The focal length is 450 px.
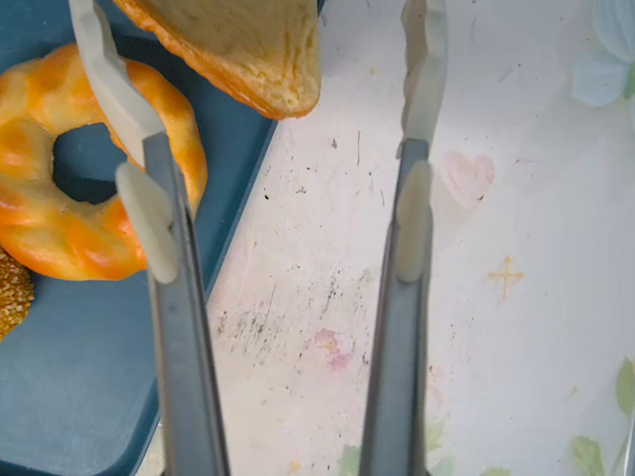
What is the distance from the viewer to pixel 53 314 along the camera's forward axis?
0.23 meters

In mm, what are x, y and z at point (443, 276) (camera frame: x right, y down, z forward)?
(78, 23, 293)

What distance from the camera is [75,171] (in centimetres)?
22.0

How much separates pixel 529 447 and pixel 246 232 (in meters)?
0.24

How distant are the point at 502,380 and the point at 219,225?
211mm

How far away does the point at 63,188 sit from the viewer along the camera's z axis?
0.22 metres

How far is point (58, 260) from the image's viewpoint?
0.20 meters

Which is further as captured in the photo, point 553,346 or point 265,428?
point 553,346

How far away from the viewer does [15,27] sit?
20.7cm

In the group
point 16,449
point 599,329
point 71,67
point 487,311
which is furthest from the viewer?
point 599,329

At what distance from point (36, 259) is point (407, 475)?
0.628ft

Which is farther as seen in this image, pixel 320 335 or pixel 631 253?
pixel 631 253

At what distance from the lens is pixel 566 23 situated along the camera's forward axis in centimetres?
30.1

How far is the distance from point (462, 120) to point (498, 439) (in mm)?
200

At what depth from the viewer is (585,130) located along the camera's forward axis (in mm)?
313

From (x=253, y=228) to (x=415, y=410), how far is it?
189 millimetres

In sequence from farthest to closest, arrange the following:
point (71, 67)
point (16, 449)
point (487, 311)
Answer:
point (487, 311) > point (16, 449) > point (71, 67)

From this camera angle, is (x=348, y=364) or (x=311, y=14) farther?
(x=348, y=364)

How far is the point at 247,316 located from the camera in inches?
10.21

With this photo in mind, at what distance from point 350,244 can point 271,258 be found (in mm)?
49

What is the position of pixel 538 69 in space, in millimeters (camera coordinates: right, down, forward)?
(140, -101, 298)

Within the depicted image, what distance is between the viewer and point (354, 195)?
271 millimetres

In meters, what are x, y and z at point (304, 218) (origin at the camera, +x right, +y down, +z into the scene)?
(-0.009, -0.010, 0.264)
